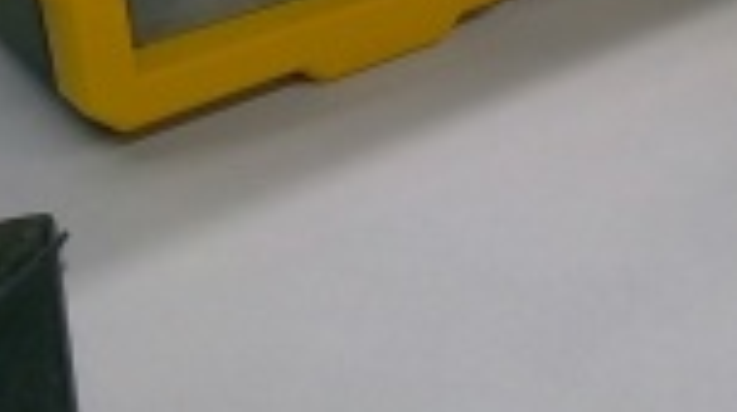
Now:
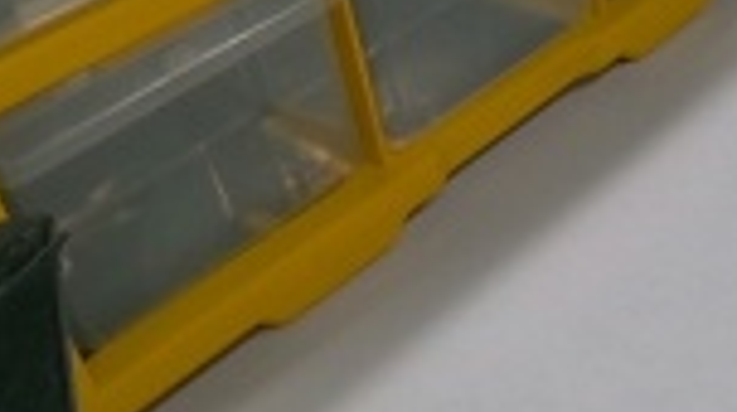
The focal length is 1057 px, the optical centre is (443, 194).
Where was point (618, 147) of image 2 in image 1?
[675, 8]
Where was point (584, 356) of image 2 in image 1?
[620, 161]
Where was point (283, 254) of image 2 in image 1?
[339, 8]
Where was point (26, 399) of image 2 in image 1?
on the gripper
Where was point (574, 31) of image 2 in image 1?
out of view
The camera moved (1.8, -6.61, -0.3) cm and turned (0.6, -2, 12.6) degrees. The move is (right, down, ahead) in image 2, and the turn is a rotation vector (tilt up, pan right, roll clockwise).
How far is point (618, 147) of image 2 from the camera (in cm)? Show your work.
Same point in image 1: (675, 8)
Lens distortion: small
Without the rotation = (675, 8) rotated by (-0.6, 2, -12.6) degrees = (668, -32)
Disparity in y = -32 − 147 = -179 px
Pixels from centre = -32 − 194 = -226 px
Depth = (focal length × move down − pixels from centre × move ahead) / disparity = (1057 × (-6.61) − (-226) × (-0.3)) / (-179) = (-6986.77 − 67.8) / (-179) = -7054.57 / (-179) = 39.4 cm
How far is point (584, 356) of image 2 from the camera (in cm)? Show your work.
Same point in image 1: (620, 161)
Lens distortion: small
Without the rotation = (620, 161) rotated by (-0.6, 2, -12.6) degrees = (647, 130)
Disparity in y = 130 − 356 = -226 px
Pixels from centre = 130 − 194 = -64 px
Depth = (focal length × move down − pixels from centre × move ahead) / disparity = (1057 × (-6.61) − (-64) × (-0.3)) / (-226) = (-6986.77 − 19.2) / (-226) = -7005.97 / (-226) = 31.0 cm
